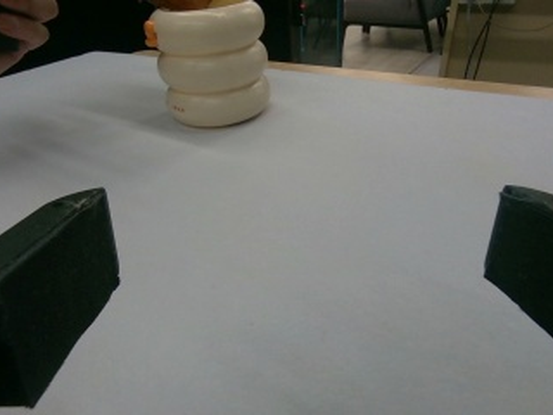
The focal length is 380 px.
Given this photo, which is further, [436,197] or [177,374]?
[436,197]

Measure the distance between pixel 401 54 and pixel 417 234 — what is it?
3.348 meters

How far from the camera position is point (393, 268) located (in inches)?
7.58

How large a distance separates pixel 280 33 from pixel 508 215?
1.684m

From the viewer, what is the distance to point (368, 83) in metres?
0.429

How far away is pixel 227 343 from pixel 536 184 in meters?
0.219

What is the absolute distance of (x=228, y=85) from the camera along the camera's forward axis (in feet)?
1.084

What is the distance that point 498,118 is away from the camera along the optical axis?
0.327 metres

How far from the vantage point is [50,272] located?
0.219 ft

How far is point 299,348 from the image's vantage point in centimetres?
16.0

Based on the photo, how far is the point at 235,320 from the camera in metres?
0.174

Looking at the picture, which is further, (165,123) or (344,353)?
(165,123)

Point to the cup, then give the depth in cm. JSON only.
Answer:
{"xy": [213, 70], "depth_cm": 31.9}

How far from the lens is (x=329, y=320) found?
0.558ft

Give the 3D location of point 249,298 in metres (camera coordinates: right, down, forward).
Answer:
(-0.013, 0.044, 0.184)

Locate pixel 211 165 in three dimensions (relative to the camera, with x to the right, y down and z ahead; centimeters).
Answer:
(-5.1, -3.3, 29.7)

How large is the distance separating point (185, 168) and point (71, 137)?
0.149 m

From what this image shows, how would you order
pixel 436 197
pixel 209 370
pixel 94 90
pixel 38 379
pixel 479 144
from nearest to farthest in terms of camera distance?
pixel 38 379 → pixel 209 370 → pixel 436 197 → pixel 479 144 → pixel 94 90
